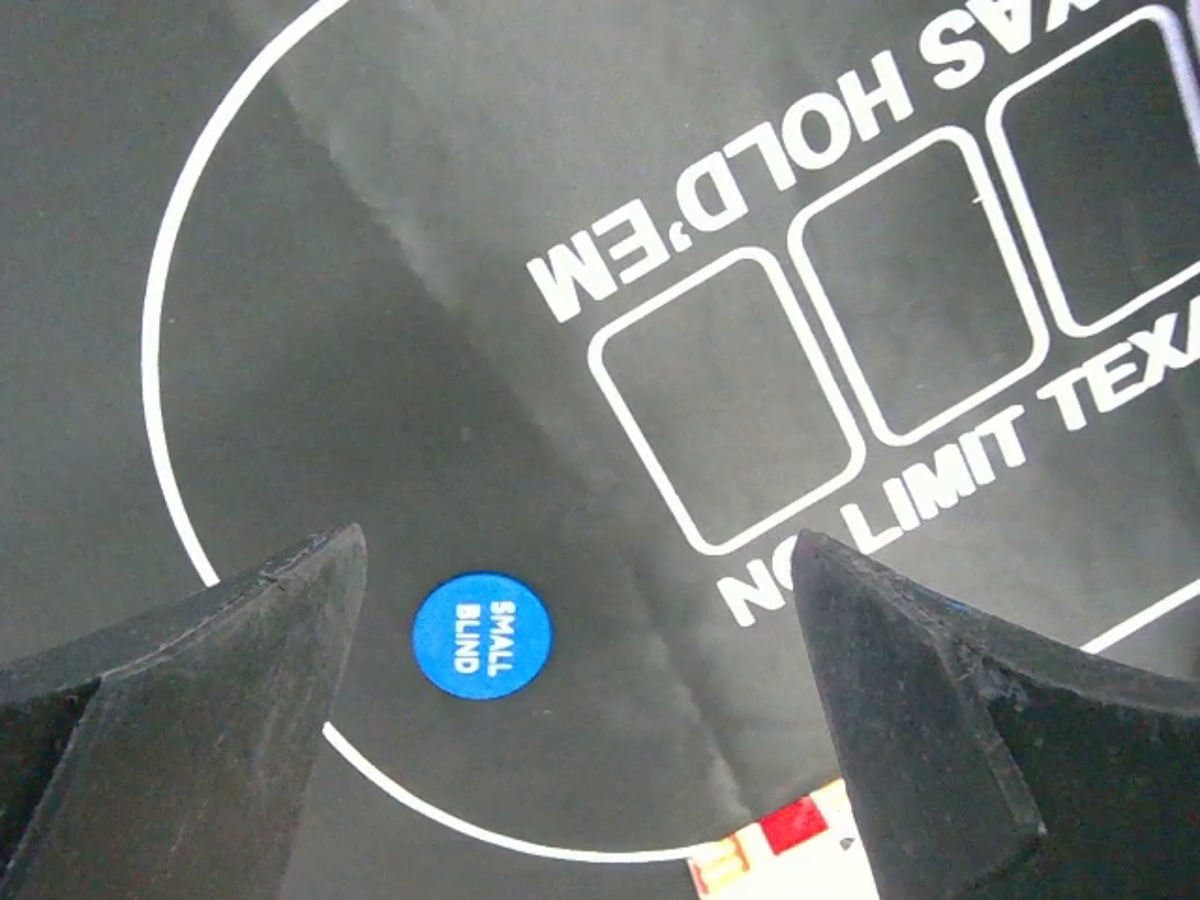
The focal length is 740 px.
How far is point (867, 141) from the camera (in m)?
0.244
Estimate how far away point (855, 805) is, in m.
0.118
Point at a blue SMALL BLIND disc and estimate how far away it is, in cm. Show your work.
Position in the image: (482, 636)
Edges: (411, 636), (552, 636)
Span in the image = 552 - 411 = 141 px
Physical span ≈ 5.1 cm
Distance from the camera = focal length * physical span / span in the image = 740 * 5.1 / 141 = 26.8 cm
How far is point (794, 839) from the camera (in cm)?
28.9
